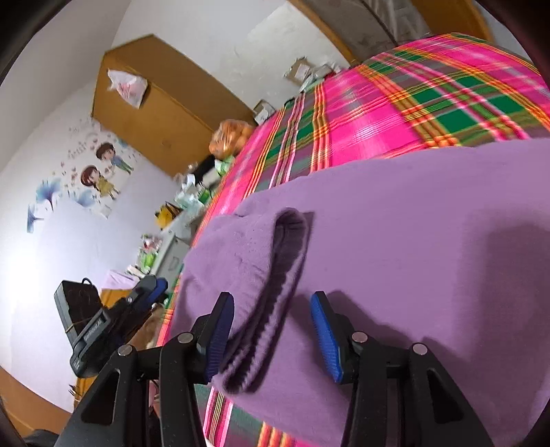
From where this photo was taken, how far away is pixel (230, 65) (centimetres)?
124.5 cm
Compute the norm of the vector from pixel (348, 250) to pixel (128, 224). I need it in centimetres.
186.3 cm
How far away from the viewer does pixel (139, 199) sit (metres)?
1.588 m
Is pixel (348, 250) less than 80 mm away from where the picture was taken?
no
